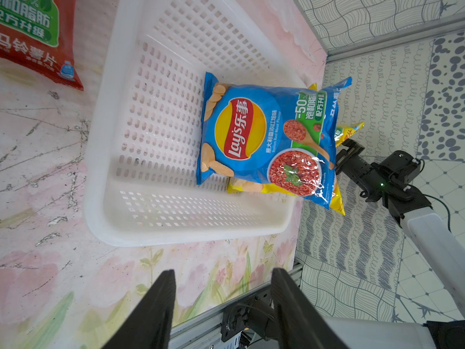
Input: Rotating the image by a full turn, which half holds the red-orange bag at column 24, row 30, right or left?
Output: left
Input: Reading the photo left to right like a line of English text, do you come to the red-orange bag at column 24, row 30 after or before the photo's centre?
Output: before
